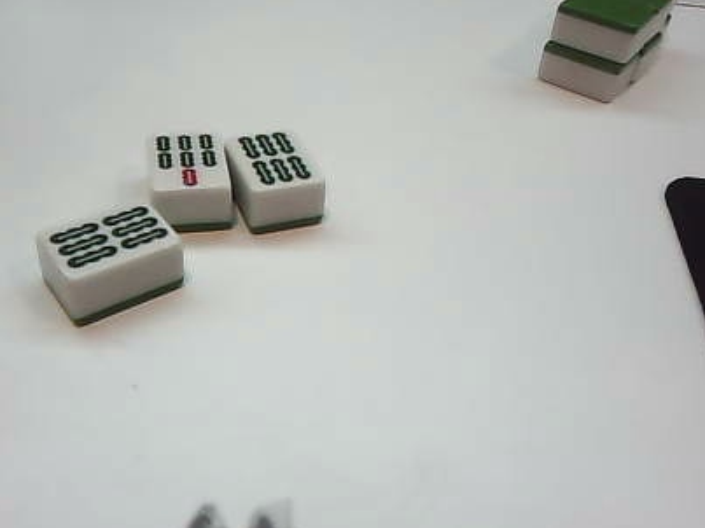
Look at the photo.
Operator: From this vantage point, how far off is the surface at 116,467?
A. 45 centimetres
B. 24 centimetres
C. 13 centimetres
Robot: B
Operator: does the surface at 401,243 sit closer to the lens than the surface at 251,406 does
A. No
B. Yes
Robot: A
Operator: which is deeper the surface at 606,42 or the surface at 439,423
A. the surface at 439,423
B. the surface at 606,42
Robot: B
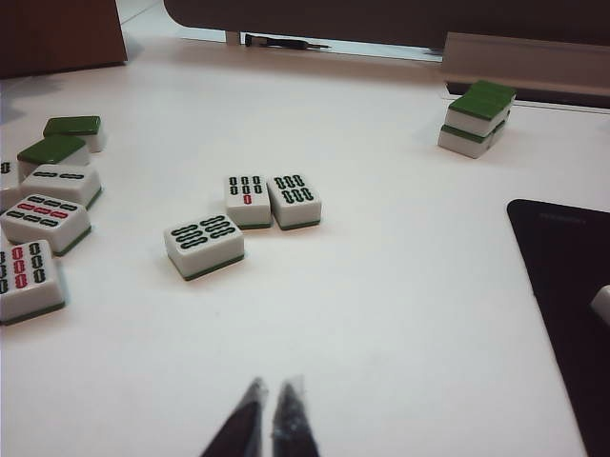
Operator: From this vantage point, how far off is the surface at 494,405?
A. 3 centimetres
B. 11 centimetres
C. 5 centimetres
D. 23 centimetres
Robot: D
Operator: does the surface at 13,435 sit closer to the lens than the surface at 336,276 does
A. Yes
B. No
Robot: A
Operator: which is deeper the surface at 101,306 or the surface at 434,214
A. the surface at 101,306
B. the surface at 434,214
Robot: B
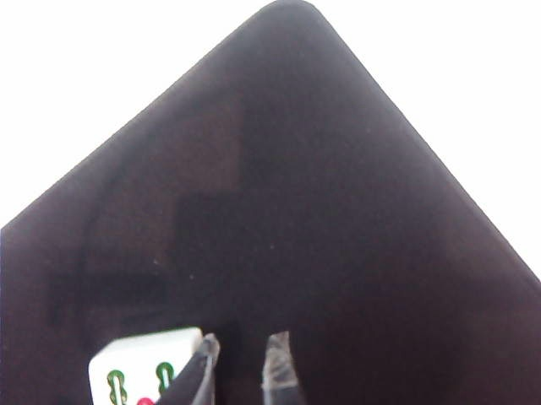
Operator: From this vantage point, how far off is the surface at 519,306?
A. 14 centimetres
B. 7 centimetres
C. 10 centimetres
D. 5 centimetres
Robot: A
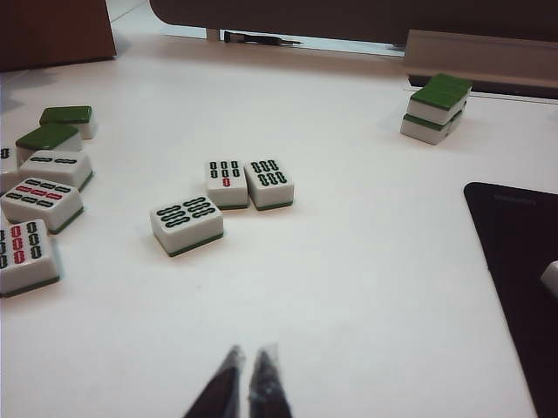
Operator: From this vantage point, how far off is the surface at 67,350?
A. 22 centimetres
B. 14 centimetres
C. 8 centimetres
Robot: A
